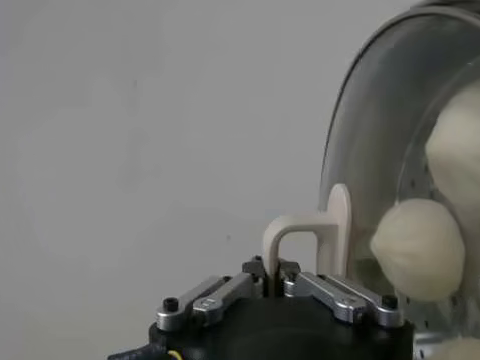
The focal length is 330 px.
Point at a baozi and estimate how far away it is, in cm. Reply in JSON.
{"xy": [417, 243], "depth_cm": 23.2}
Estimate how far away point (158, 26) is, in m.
0.463
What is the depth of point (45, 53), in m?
0.470
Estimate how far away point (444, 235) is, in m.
0.226
